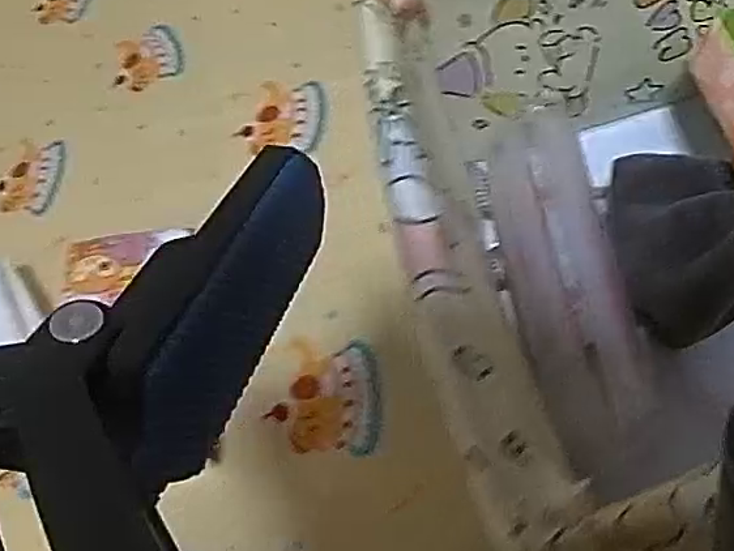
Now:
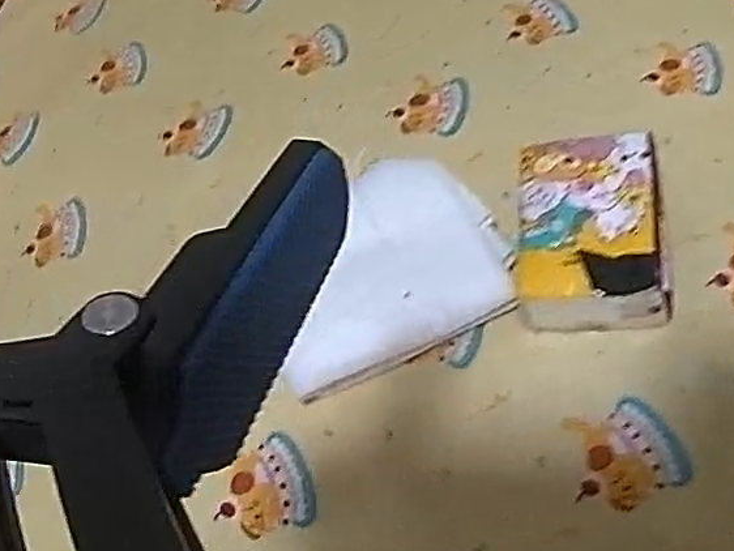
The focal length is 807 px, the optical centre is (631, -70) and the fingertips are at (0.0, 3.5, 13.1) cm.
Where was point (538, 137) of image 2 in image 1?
[89, 230]
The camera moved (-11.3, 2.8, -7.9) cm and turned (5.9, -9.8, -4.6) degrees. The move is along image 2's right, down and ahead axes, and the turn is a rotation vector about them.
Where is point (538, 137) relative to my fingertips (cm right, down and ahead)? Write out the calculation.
In image 1: (89, 230)
Lens distortion: too large to triangulate
Estimated depth ≈ 33.2 cm
Right of the camera ≈ -3.9 cm
Down from the camera ≈ 8.8 cm
Offset = (right, down, depth) - fingertips = (-3.9, 8.8, 33.2) - (0.0, 3.5, 13.1) = (-3.9, 5.3, 20.1) cm
Is that point where the fingertips would close? no
